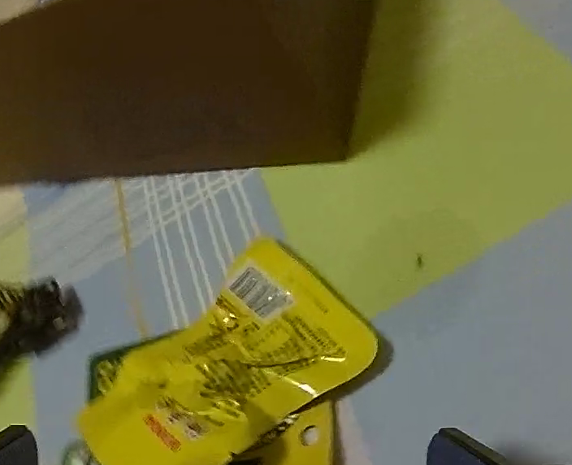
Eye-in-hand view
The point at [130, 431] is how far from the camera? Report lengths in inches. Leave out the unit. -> 8
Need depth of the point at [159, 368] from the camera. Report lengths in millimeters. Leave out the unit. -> 224
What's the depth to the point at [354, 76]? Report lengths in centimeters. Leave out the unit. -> 27
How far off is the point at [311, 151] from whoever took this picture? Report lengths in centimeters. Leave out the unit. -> 26
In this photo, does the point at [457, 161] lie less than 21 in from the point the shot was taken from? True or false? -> true
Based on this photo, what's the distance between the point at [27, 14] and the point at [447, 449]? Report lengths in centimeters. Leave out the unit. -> 21
